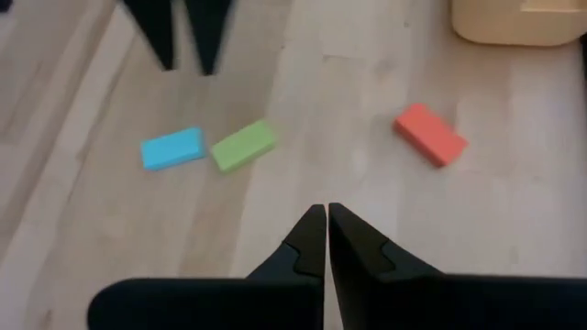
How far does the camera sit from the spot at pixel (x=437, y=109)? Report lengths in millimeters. 293 mm.
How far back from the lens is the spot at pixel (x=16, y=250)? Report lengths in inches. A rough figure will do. 12 in.
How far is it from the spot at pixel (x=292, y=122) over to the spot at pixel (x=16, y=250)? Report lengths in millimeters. 306 mm.
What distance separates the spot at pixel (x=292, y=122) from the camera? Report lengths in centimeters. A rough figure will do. 31 cm.
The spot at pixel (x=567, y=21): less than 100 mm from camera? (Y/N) N.
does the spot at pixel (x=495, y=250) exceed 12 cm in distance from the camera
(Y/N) Y.
